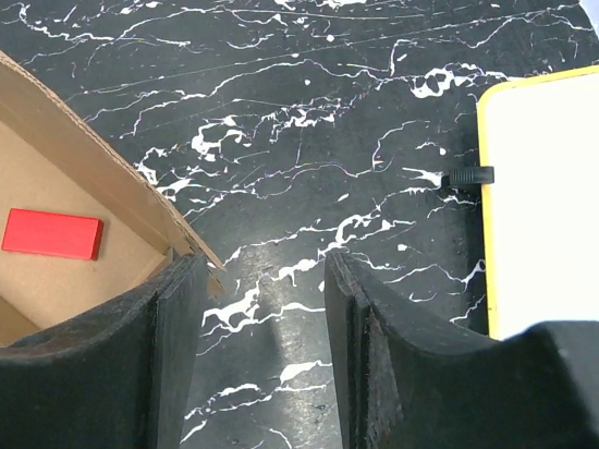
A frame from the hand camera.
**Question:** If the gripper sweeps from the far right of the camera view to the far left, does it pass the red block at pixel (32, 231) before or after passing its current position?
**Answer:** After.

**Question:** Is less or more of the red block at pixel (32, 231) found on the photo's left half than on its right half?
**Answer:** More.

